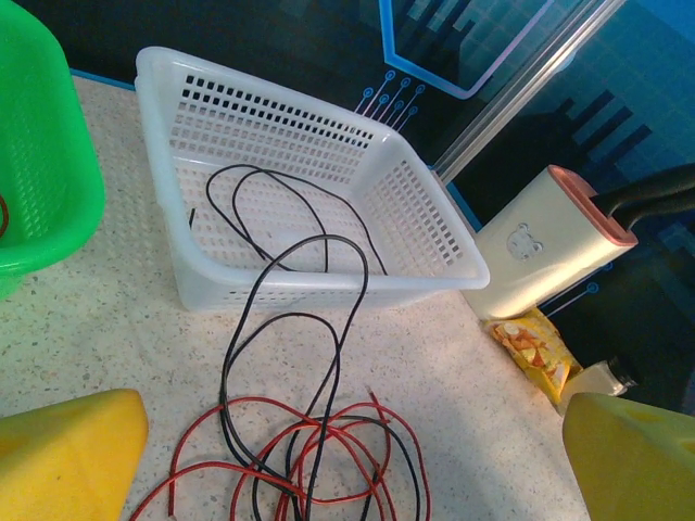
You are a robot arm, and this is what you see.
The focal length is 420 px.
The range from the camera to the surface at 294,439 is 332 mm.
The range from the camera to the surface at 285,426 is 339 mm.
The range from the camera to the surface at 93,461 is 77 mm.
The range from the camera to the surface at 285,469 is 316 mm.
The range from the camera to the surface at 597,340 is 682 mm.
